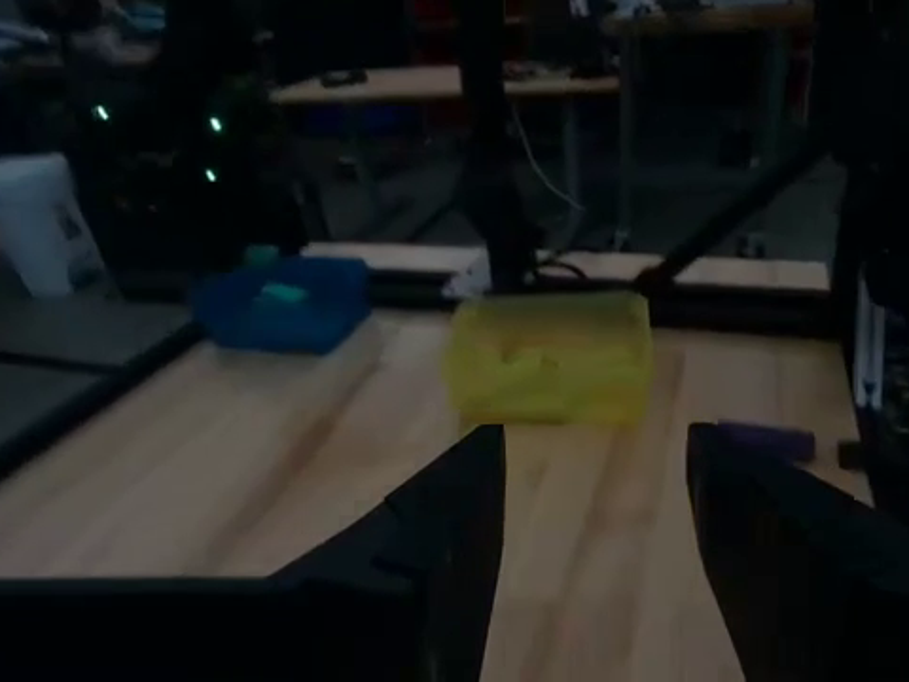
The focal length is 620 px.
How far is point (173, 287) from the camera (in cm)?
276.5
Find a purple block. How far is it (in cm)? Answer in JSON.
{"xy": [790, 444], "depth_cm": 48.6}
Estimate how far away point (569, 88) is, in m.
2.571
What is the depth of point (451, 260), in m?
0.865
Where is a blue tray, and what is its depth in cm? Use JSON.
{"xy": [252, 323], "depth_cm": 69.6}
